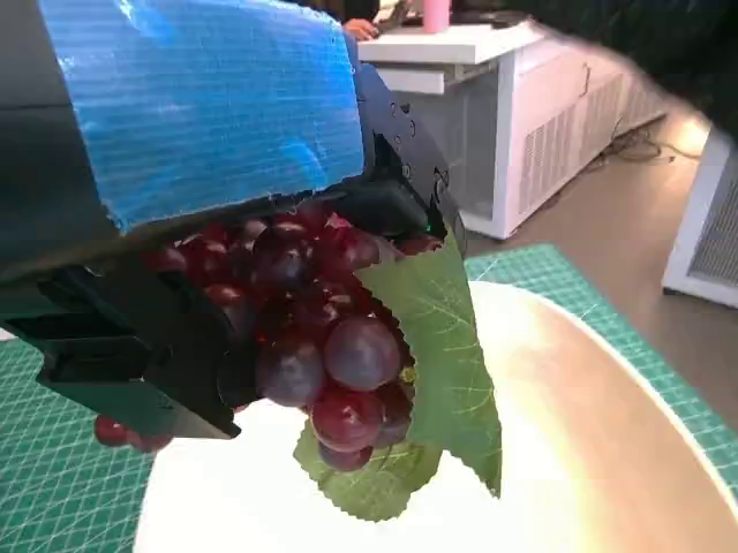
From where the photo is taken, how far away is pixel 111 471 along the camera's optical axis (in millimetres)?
275

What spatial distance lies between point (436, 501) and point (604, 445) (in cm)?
9.0

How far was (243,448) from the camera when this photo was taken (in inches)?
9.45

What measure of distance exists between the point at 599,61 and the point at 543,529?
6.317 ft

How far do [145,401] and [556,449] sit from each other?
0.742ft

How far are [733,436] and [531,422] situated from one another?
0.342 ft

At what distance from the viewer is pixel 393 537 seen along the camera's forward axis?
21.9 centimetres

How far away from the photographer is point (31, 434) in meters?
0.31

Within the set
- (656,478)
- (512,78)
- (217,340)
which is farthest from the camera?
(512,78)

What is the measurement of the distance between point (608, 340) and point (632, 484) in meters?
0.12

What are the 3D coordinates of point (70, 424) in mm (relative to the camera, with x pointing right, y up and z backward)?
(-206, -101, -311)

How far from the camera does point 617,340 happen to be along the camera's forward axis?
30.7 centimetres

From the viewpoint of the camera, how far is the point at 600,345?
0.24 m

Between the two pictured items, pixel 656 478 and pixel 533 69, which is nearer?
pixel 656 478

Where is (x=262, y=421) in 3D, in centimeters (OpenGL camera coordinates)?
(-6.0, -8.1, -25.8)

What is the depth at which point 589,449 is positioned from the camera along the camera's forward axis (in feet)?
0.76

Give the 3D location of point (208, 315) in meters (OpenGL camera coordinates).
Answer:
(-0.031, -0.007, -0.089)

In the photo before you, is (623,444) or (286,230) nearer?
(286,230)

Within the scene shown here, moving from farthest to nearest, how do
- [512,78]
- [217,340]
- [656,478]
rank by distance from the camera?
[512,78]
[656,478]
[217,340]

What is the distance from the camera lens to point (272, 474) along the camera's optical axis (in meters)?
0.24

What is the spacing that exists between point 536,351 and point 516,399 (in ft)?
0.10

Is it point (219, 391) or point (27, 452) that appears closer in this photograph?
point (219, 391)

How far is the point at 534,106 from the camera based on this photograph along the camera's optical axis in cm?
150.2
